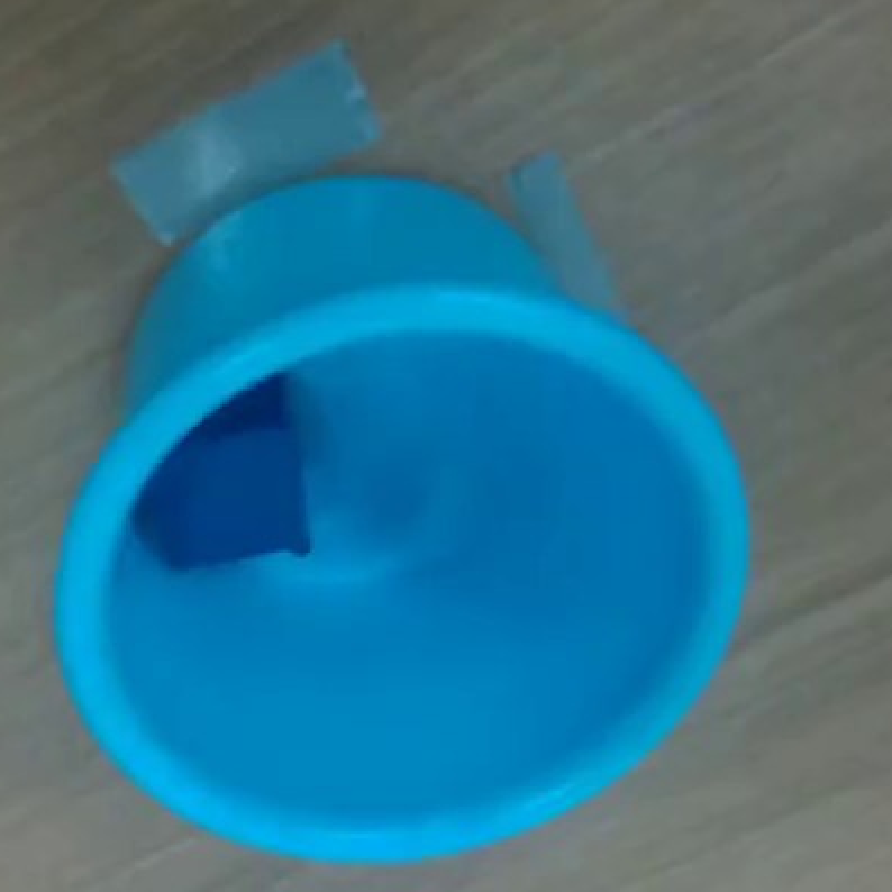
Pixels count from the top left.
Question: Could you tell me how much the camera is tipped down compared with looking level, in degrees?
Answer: around 58 degrees

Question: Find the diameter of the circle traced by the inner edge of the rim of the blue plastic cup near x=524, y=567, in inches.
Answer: around 3.6 in

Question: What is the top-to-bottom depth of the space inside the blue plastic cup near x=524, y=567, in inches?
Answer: around 2.8 in

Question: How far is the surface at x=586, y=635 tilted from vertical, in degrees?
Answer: around 4 degrees

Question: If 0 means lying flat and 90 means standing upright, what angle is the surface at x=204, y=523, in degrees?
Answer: around 8 degrees

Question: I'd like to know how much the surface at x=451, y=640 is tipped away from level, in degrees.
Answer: around 89 degrees

